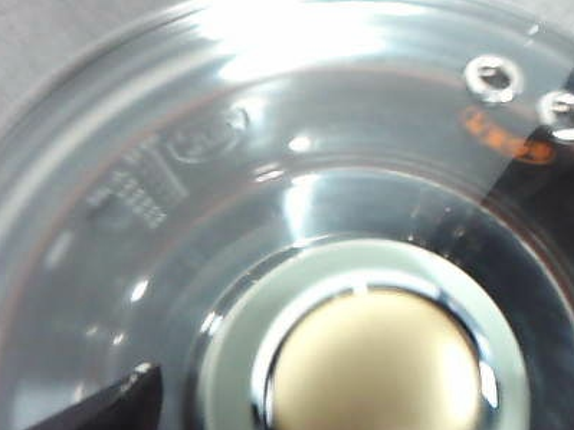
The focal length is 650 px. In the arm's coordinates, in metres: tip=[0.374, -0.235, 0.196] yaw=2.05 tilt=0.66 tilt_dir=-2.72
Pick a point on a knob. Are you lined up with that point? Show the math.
Knob: at (371, 394)
Spot straight below the gripper: (384, 384)
Offset right in the picture ≈ -0.003 m
Offset up in the picture ≈ -0.003 m
Picture right, in the arm's axes = (cos(yaw), sin(yaw)) = (cos(2.05), sin(2.05)) = (-0.461, 0.887)
Picture up, in the arm's axes = (-sin(yaw), cos(yaw)) = (-0.887, -0.461)
Move = offset right × picture right + offset up × picture up = -0.003 × (-0.461, 0.887) + (-0.003) × (-0.887, -0.461) = (0.004, -0.001) m
New position = tip + move = (0.374, -0.235) + (0.004, -0.001) = (0.378, -0.236) m
Length of the move = √(0.004² + (-0.001)²) = 0.004 m
Lined up (within 0.02 m)? 0.004 < 0.02, so yes
